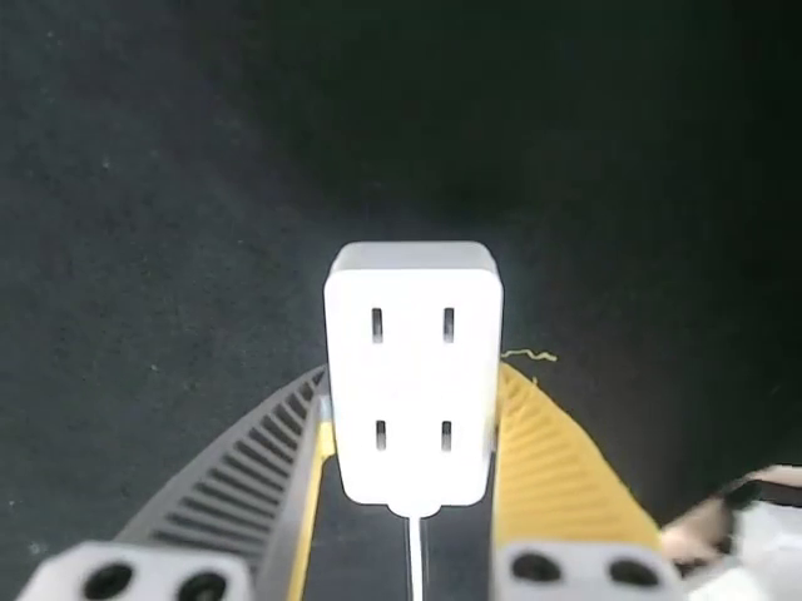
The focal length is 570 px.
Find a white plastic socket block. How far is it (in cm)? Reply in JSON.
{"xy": [414, 307], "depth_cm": 10.5}
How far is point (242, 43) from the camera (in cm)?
12.2
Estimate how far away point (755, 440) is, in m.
0.197
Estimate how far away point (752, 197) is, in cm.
15.1
